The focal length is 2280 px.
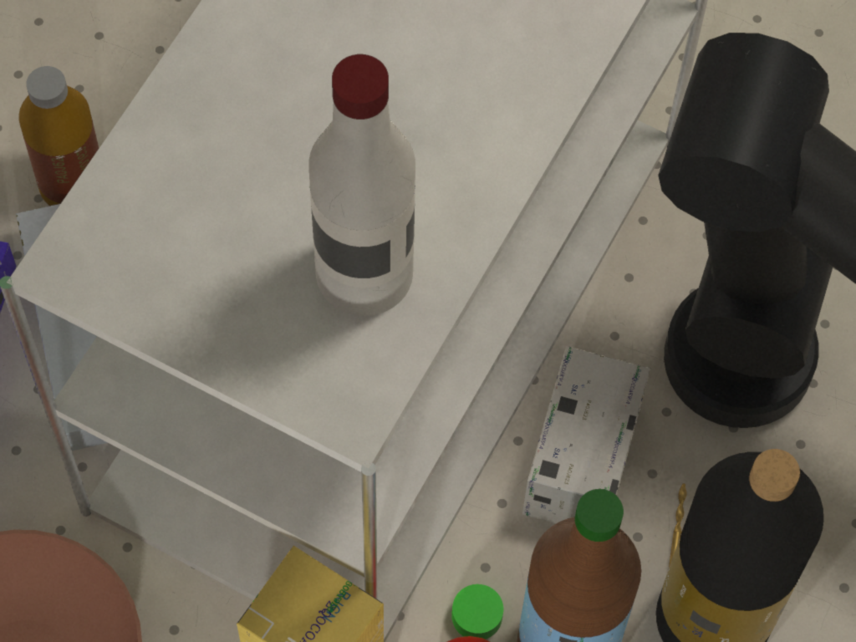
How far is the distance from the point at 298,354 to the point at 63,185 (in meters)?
0.517

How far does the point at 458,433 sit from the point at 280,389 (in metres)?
0.434

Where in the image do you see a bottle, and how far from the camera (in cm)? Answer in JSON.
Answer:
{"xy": [582, 577], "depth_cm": 151.5}

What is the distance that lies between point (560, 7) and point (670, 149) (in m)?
0.118

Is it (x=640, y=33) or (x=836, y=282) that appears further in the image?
(x=836, y=282)

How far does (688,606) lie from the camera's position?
5.333ft

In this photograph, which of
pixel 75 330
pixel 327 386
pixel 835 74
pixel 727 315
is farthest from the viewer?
pixel 835 74

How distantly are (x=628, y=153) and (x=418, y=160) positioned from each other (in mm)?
490

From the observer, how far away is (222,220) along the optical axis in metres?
1.418

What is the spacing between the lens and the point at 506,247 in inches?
64.37

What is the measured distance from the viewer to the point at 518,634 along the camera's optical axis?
1701 mm

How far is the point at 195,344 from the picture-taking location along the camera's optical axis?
1.383 meters

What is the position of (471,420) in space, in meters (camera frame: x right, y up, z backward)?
(0.034, -0.078, -1.793)

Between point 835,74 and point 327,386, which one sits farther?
point 835,74

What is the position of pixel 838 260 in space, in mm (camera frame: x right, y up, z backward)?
(272, 40, -1516)

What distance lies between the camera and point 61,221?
4.646 feet

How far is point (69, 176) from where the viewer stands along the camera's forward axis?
182.3cm

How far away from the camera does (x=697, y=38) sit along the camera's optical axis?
1757 mm
